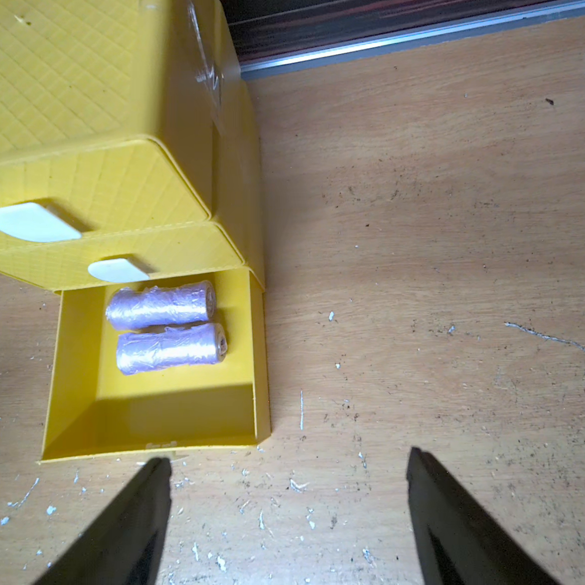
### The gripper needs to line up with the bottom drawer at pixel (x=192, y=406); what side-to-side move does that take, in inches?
Roughly 3 in to the left.

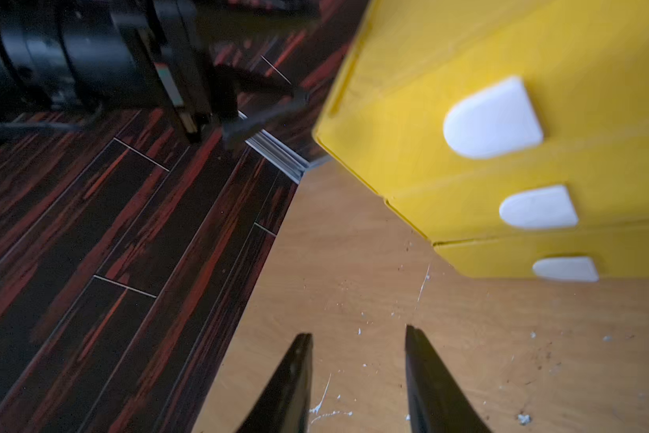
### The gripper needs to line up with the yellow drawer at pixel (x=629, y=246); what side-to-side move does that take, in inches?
Roughly 7 in to the right.

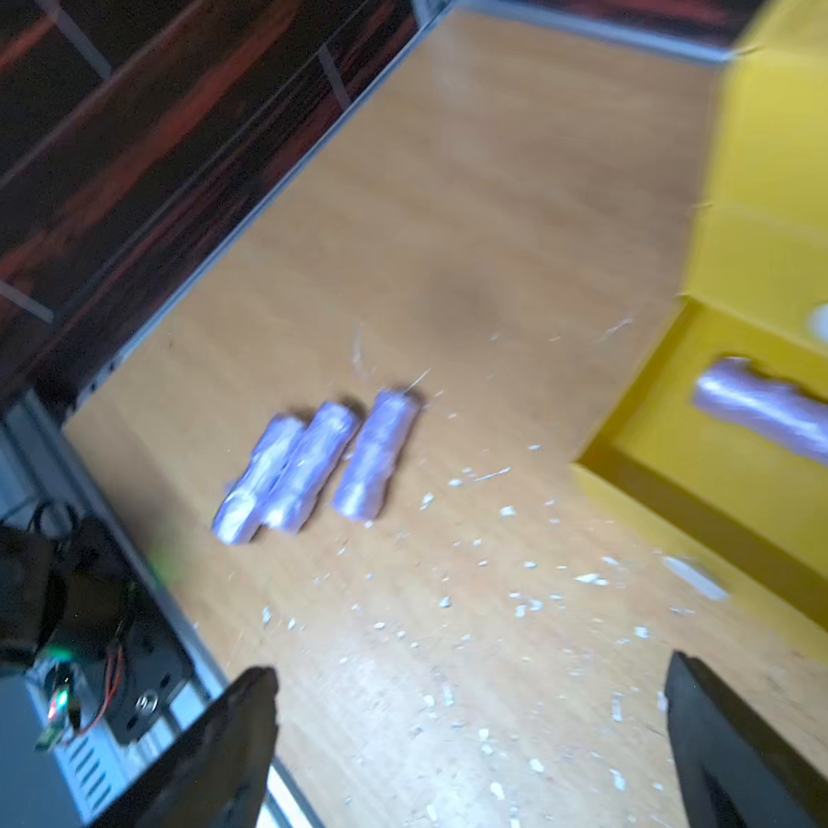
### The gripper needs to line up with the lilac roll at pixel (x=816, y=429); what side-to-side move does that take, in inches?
Roughly 9 in to the right.

